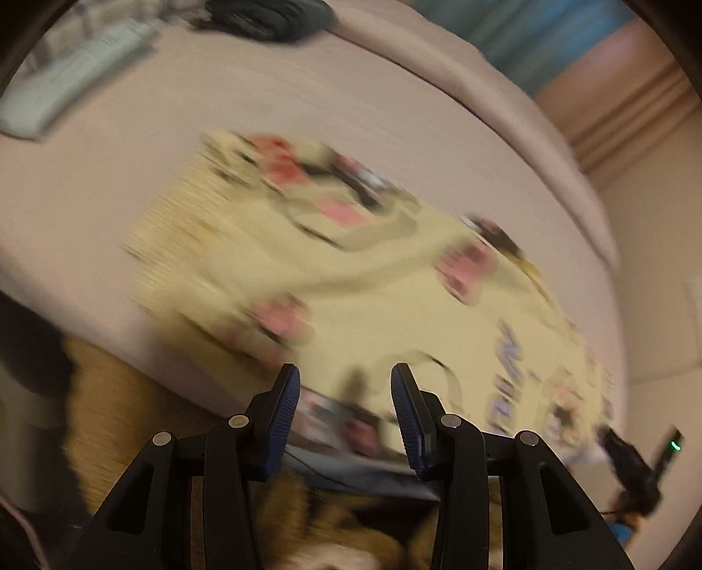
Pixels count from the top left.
estimated depth of the surface at (357, 393) (mm) = 147
distance from camera to the surface at (238, 255) (mm) = 148
nearer the camera, the surface at (312, 141) or the surface at (141, 388) = surface at (141, 388)
the surface at (226, 411) depth (mm) = 120
farther from camera (the surface at (196, 431) vs the surface at (413, 283)) = surface at (413, 283)
